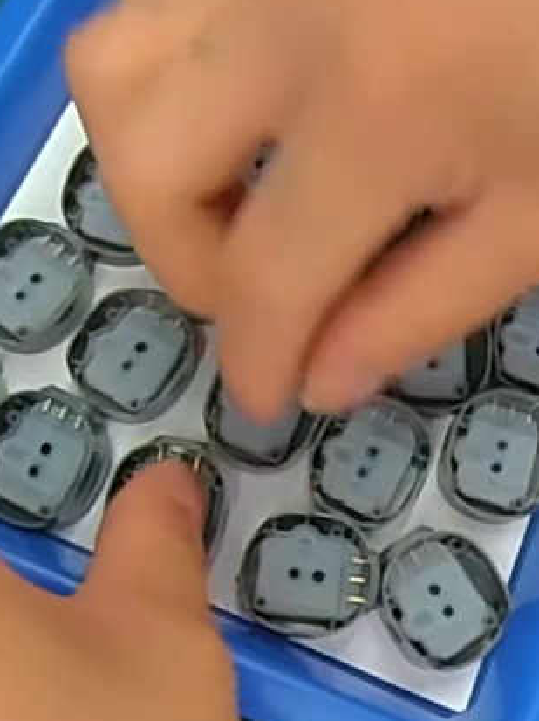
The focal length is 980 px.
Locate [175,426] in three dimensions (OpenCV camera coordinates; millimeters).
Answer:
(-21, 15, 225)

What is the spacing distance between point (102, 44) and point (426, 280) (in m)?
0.070

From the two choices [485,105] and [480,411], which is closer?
[485,105]

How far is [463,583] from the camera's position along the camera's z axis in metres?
0.209

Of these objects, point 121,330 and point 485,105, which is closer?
point 485,105

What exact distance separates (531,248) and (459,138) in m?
0.031

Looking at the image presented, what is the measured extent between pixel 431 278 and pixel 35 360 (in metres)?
0.102

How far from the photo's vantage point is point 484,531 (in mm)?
219

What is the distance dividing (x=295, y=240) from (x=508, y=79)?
0.040m

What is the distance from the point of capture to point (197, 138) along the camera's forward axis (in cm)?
16.3

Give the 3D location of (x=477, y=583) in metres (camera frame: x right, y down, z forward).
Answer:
(0.045, 0.048, 0.209)

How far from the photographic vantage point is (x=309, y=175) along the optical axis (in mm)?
145

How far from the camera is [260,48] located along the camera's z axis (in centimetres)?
15.3

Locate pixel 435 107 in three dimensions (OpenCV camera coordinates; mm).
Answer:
(24, -36, 137)

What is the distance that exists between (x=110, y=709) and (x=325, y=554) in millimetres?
80

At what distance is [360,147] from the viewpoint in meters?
0.141

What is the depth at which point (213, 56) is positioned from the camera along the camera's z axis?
0.157 m

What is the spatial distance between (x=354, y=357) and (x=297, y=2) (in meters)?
0.064

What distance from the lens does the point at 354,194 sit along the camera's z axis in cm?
14.6

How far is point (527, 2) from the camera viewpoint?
0.464 ft
